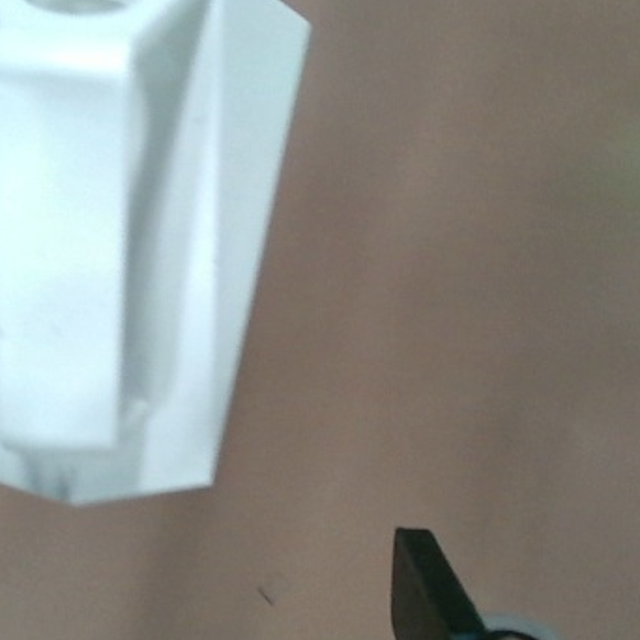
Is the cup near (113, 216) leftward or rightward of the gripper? I'd say left.
